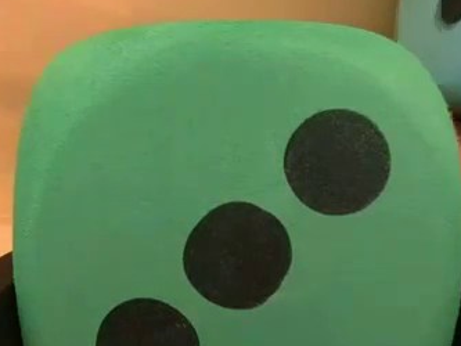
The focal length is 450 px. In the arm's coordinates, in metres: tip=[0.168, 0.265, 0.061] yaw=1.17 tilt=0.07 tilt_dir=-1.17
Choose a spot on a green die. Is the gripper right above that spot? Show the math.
Green die: pixel (240, 231)
Going straight down, the gripper lands at: (240, 252)
Offset right in the image ≈ -0.002 m
Offset up in the image ≈ 0.025 m
Image right, in the arm's axes = (cos(yaw), sin(yaw)) = (cos(1.17), sin(1.17)) = (0.390, 0.921)
Image up, in the arm's axes = (-sin(yaw), cos(yaw)) = (-0.921, 0.390)
Move = offset right × image right + offset up × image up = -0.002 × (0.390, 0.921) + 0.025 × (-0.921, 0.390) = (-0.024, 0.008) m
New position = tip + move = (0.168, 0.265) + (-0.024, 0.008) = (0.144, 0.273) m
Distance to move = √((-0.024)² + 0.008²) = 0.025 m
Lined up (within 0.02 m)? 0.025 ≥ 0.02, so no
